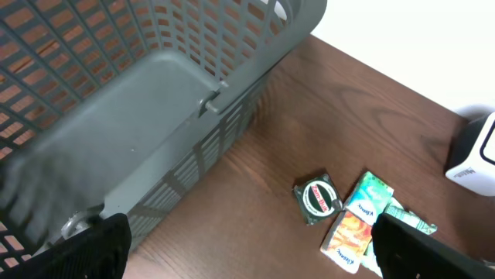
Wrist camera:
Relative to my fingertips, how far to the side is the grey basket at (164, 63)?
My estimate is 0.159 metres to the left.
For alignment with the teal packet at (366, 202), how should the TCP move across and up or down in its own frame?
Move the gripper 0.187 metres to the right and 0.192 metres down.
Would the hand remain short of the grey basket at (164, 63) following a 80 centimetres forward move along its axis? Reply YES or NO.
NO
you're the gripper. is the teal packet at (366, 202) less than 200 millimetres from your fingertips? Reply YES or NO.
NO
